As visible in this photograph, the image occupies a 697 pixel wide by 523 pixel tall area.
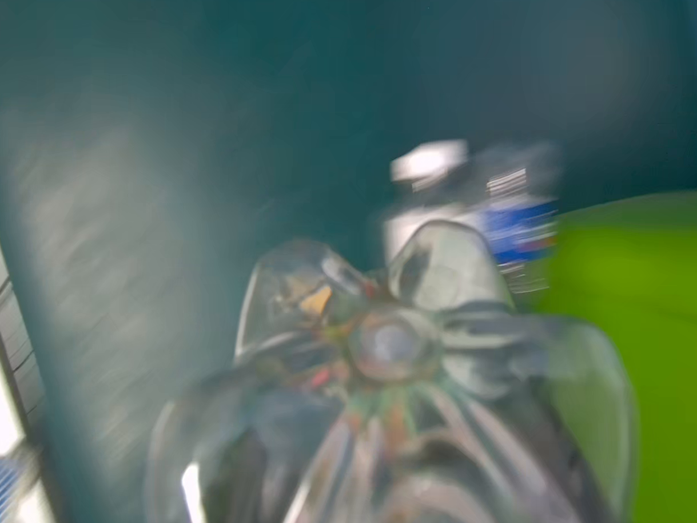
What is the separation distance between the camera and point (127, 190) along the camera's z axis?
273 mm

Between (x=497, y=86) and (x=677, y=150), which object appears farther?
(x=677, y=150)

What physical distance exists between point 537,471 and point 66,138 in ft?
1.008

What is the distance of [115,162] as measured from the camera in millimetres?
268

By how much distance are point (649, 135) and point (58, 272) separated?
0.537 meters

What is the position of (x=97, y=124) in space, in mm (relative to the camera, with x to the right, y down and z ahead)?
(-164, -86, 262)

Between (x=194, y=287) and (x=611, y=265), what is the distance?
30.7cm

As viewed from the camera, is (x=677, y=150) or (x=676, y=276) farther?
(x=677, y=150)

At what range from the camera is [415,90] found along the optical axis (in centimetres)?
30.8

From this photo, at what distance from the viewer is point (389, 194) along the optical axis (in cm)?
31.6

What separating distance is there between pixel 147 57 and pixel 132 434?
0.242 metres

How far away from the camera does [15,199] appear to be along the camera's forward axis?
0.260 meters

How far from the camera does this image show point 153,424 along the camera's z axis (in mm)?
302

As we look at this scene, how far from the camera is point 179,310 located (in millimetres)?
293

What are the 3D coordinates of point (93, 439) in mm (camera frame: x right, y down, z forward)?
(-168, 108, 294)

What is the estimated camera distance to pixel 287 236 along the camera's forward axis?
0.991 ft

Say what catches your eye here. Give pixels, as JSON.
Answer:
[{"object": "clear bottle", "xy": [387, 414]}]
